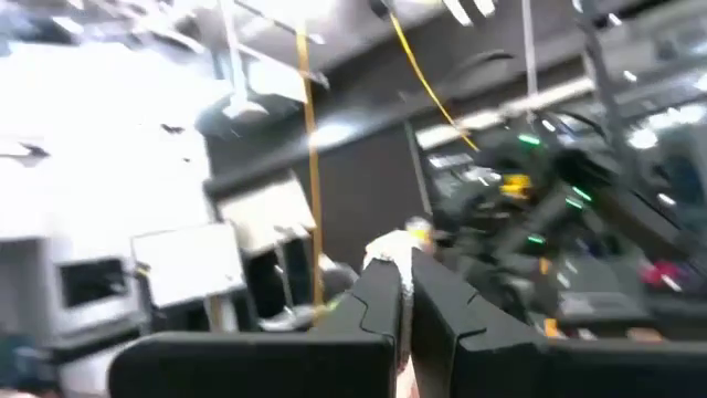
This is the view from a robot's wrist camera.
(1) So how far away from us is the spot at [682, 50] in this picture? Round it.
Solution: About 264 cm
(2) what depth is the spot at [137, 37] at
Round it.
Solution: About 217 cm
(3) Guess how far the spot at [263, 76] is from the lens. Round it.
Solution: About 311 cm
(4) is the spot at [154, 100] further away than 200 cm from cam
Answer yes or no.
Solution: Yes
